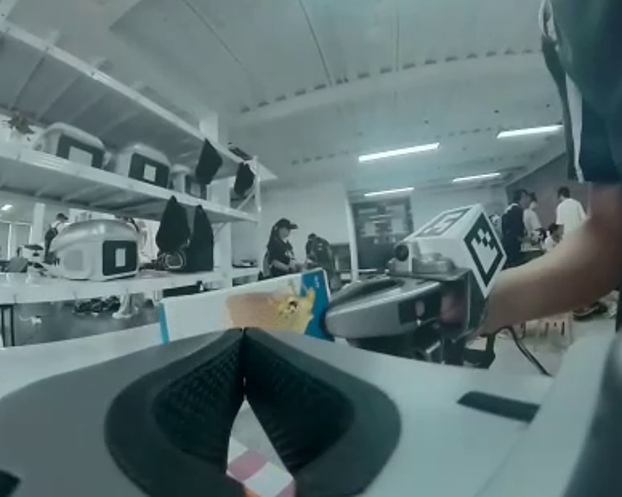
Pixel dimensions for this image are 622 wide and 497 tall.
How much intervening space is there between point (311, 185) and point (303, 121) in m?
2.45

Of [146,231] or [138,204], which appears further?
[146,231]

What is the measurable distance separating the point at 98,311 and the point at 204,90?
332.8 centimetres

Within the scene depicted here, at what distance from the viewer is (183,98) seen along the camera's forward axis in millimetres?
1798

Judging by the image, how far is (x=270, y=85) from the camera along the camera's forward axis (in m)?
2.21

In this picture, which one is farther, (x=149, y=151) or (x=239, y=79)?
(x=239, y=79)

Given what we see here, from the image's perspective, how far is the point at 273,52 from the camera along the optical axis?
1741mm

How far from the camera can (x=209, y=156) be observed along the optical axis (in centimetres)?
123.4

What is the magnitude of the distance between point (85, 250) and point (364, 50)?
2.64m

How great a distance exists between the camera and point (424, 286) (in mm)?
210

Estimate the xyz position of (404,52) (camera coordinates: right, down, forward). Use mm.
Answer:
(1033, -1816, 1943)

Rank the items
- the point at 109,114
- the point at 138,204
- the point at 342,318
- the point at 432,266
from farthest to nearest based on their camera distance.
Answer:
1. the point at 138,204
2. the point at 109,114
3. the point at 432,266
4. the point at 342,318

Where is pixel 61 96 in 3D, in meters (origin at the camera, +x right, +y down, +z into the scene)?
(-1.048, -0.657, 0.555)

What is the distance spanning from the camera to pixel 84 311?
239.8 cm

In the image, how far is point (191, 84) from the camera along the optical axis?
5.968 ft

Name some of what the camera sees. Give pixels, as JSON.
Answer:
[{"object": "package", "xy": [241, 308]}]

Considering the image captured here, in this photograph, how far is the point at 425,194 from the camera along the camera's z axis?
612.5 cm

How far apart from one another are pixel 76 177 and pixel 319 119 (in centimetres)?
307.6
